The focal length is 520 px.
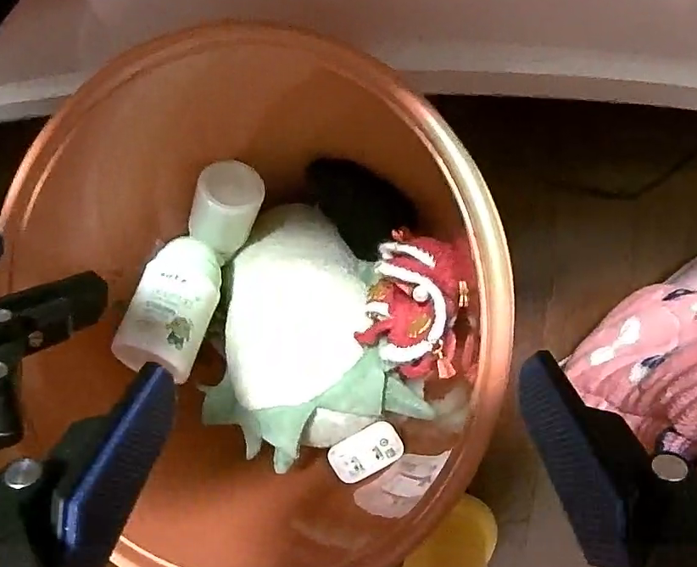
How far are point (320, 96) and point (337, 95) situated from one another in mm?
16

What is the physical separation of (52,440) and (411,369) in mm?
184

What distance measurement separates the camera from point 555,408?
99 mm

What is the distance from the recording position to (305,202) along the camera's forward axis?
0.371 metres

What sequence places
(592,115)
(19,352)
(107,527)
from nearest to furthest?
(107,527)
(19,352)
(592,115)

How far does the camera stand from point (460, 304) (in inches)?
9.42

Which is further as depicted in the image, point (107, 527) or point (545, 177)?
point (545, 177)

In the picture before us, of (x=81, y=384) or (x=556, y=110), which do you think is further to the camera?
(x=556, y=110)

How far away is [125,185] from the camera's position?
10.58 inches

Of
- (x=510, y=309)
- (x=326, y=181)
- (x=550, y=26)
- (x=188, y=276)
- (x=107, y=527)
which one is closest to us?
(x=107, y=527)

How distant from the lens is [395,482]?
0.819 feet

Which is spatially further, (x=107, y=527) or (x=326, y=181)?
(x=326, y=181)

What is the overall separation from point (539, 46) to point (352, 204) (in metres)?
0.158

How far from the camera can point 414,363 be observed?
0.248 metres

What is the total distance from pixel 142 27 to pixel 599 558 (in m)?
0.326

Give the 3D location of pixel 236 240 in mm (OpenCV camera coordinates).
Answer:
(-70, -26, 322)

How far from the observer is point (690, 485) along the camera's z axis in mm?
68

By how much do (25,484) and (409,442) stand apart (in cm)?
22.2

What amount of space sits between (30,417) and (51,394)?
0.070 feet

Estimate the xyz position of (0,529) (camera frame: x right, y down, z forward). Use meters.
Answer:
(-0.051, 0.038, 0.059)

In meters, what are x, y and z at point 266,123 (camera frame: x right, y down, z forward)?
(-0.047, -0.091, 0.287)

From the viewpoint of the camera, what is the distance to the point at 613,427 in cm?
8.7

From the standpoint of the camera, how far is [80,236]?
25.8 centimetres
